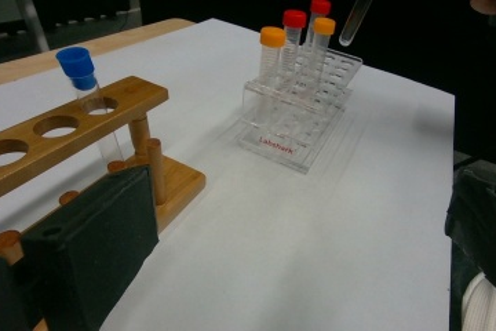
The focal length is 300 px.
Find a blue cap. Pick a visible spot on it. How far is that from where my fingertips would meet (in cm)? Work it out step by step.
Where the fingertips would meet: at (298, 185), depth ≈ 11.4 cm
Blue cap: at (75, 59), depth ≈ 16.1 cm
Ahead = object depth - fingertip depth = 16.1 - 11.4 = 4.7 cm
Right of the fingertips ≈ -11.7 cm
Down from the fingertips ≈ -6.5 cm
Total distance = √(ahead² + right² + down²) = √(4.7² + (-11.7)² + (-6.5)²) = 14.2 cm
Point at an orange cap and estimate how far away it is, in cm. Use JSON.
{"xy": [272, 32], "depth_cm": 24.6}
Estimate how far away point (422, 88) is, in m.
0.51
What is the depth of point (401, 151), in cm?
35.7
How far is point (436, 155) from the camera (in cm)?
36.1
